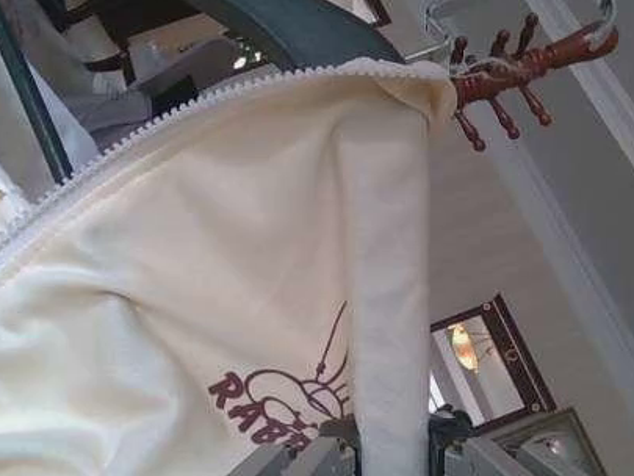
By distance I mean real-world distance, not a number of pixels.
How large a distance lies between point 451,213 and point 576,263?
84.9cm

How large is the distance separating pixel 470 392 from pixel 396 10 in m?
2.982

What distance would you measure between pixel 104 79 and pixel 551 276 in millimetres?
2951

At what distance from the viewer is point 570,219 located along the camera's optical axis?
373.0cm

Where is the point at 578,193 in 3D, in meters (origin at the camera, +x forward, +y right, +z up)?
(3.537, 1.537, 0.264)

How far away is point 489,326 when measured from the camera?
11.713ft

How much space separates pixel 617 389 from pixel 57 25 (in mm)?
3768

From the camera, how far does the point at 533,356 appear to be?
11.498 feet

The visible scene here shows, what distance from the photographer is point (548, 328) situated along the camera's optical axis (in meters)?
3.567

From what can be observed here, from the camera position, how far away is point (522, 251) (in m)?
3.812

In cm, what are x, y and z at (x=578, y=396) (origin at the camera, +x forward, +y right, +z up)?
(336.1, 150.3, -91.1)

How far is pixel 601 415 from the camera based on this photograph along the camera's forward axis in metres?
3.297

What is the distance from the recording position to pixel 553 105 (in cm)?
348.9

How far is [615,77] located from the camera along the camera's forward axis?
3.025 metres

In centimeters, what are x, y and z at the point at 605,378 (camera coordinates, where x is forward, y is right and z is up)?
(338.5, 167.0, -80.9)

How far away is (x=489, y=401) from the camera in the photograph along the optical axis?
11.089 ft
